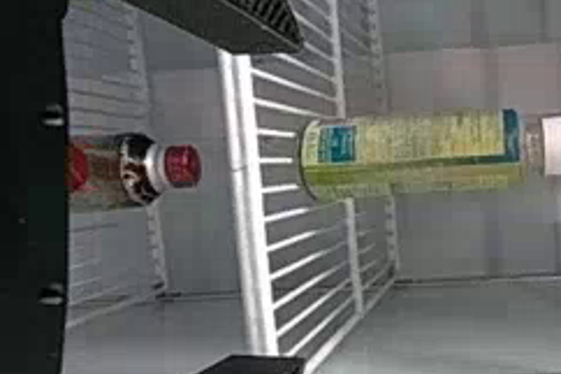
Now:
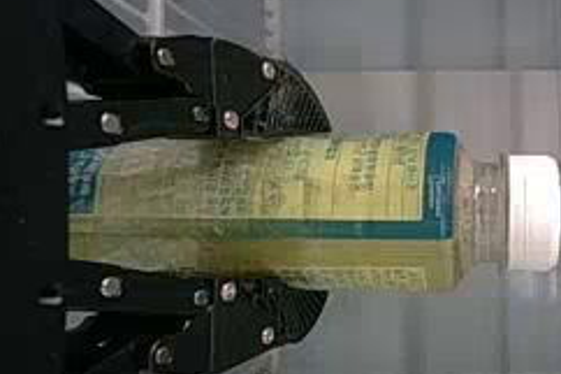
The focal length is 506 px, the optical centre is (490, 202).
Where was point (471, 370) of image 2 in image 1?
[535, 266]
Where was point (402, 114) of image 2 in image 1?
[475, 78]
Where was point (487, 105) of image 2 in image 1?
[538, 70]
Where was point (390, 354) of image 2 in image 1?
[476, 257]
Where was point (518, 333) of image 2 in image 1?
out of view
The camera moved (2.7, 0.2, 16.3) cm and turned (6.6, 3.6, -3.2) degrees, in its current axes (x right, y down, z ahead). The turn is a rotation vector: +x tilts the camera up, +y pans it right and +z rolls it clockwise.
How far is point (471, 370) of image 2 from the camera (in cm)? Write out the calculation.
Match in image 1: (535, 266)
Lens distortion: small
Without the rotation = (535, 266) rotated by (-6.6, -3.6, 3.2) degrees = (498, 328)
Parallax in y = 328 - 370 = -42 px
Pixels from centre = 328 - 202 = 126 px
Depth = (focal length * move down - pixels from centre * move ahead) / parallax = (506 * 0.2 - 126 * 16.3) / (-42) = (101.2 - 2053.8) / (-42) = -1952.6 / (-42) = 46.5 cm
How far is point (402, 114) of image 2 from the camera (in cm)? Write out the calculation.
Match in image 1: (475, 78)
Lens distortion: small
Without the rotation = (475, 78) rotated by (-6.6, -3.6, 3.2) degrees = (449, 137)
Parallax in x = 449 - 402 = 47 px
Pixels from centre = 449 - 490 = -41 px
Depth = (focal length * move right - pixels from centre * move ahead) / parallax = (506 * 2.7 - (-41) * 16.3) / 47 = (1366.2 - (-668.3)) / 47 = 2034.5 / 47 = 43.3 cm
